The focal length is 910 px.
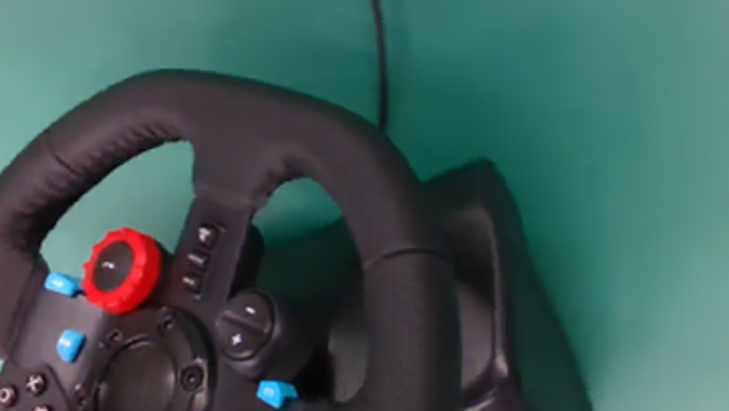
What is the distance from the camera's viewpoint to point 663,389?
47.4 centimetres

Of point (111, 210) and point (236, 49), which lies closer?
point (236, 49)

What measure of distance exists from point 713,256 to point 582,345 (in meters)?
0.081

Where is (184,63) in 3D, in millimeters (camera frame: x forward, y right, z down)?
(483, -94, -74)

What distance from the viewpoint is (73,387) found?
0.342 metres

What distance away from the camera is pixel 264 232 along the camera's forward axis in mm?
505

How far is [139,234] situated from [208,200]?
0.030m

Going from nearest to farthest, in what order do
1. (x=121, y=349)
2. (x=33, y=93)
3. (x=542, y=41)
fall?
(x=121, y=349)
(x=542, y=41)
(x=33, y=93)

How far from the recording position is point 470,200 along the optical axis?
0.379 m

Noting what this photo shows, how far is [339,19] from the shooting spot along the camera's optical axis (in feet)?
1.490

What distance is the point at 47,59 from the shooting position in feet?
1.651

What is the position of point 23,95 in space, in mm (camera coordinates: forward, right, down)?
(515, -189, -61)

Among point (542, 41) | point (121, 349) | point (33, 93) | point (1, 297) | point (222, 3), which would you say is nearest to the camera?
point (121, 349)

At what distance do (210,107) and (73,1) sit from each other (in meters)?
0.194

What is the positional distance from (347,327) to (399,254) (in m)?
0.077

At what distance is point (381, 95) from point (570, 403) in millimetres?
179

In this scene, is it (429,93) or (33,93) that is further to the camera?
(33,93)

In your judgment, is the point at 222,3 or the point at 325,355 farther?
the point at 222,3

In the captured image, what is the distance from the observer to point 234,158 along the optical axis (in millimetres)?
327

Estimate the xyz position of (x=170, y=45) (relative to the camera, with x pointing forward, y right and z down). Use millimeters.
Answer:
(481, -101, -83)

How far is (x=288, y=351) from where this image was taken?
12.13 inches

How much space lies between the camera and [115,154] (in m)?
0.358
